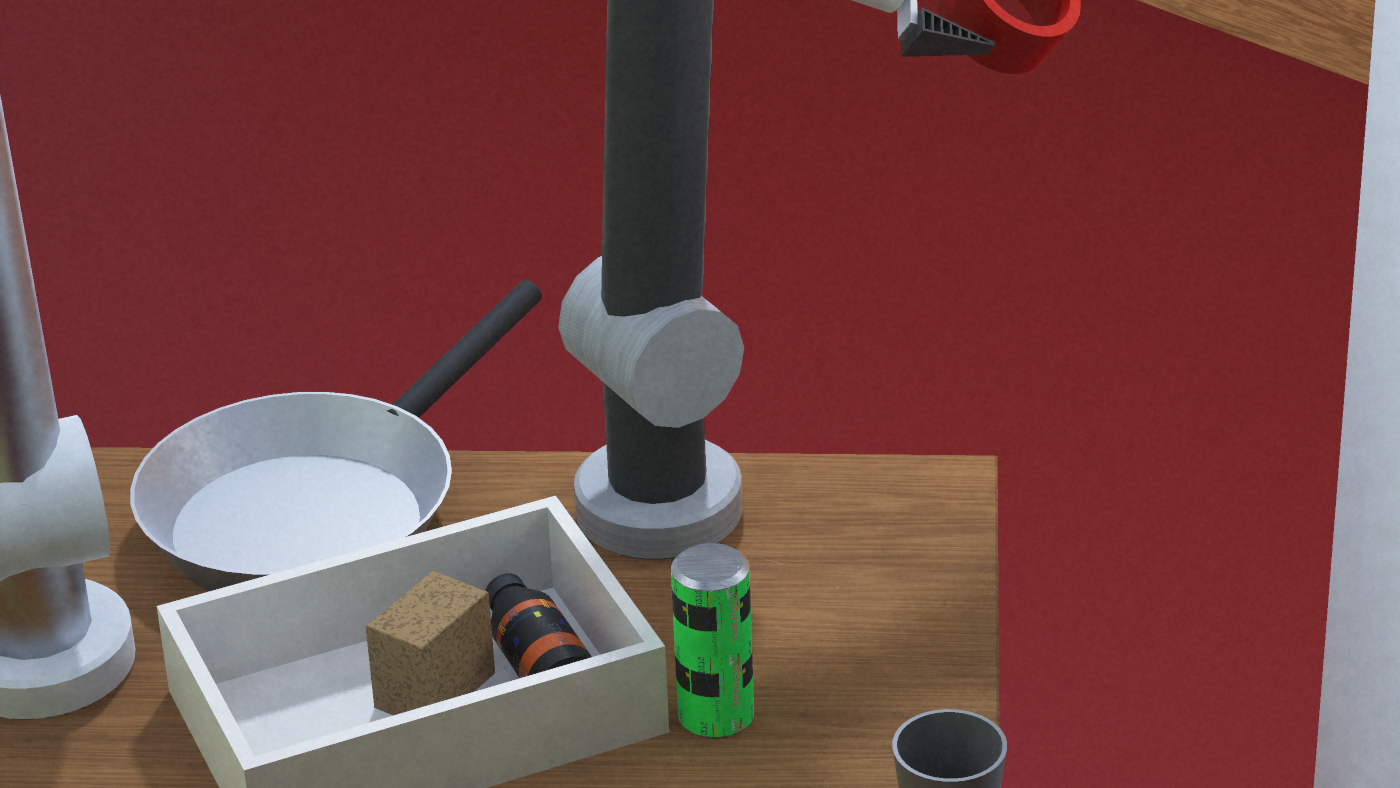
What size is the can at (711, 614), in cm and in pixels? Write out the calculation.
Physical size ≈ 14.0 cm
Edges: (709, 543), (715, 738)
Size in pixels = √((715 − 709)² + (738 − 543)²) = 195 px
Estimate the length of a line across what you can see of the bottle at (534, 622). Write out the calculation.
Physical size ≈ 4.9 cm
Edges: (499, 646), (557, 607)
Size in pixels = √((557 − 499)² + (646 − 607)²) = 70 px
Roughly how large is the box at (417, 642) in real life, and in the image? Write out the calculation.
Physical size ≈ 9.0 cm
Edges: (368, 648), (491, 635)
Size in pixels = √((491 − 368)² + (648 − 635)²) = 124 px
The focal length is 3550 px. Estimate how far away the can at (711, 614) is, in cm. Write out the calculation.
Depth = focal length × physical size / size in pixels = 3550 × 14.0 / 195 = 254.9 cm
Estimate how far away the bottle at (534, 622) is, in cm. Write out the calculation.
Depth = focal length × physical size / size in pixels = 3550 × 4.9 / 70 = 248.5 cm
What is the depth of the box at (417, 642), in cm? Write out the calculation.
Depth = focal length × physical size / size in pixels = 3550 × 9.0 / 124 = 257.7 cm
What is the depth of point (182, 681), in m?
2.45
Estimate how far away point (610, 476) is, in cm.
264.4
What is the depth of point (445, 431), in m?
4.36
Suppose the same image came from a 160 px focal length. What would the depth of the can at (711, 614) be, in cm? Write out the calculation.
Depth = focal length × physical size / size in pixels = 160 × 14.0 / 195 = 11.5 cm
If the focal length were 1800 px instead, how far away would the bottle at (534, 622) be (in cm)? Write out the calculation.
Depth = focal length × physical size / size in pixels = 1800 × 4.9 / 70 = 126.0 cm
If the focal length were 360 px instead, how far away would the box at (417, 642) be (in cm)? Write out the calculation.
Depth = focal length × physical size / size in pixels = 360 × 9.0 / 124 = 26.1 cm
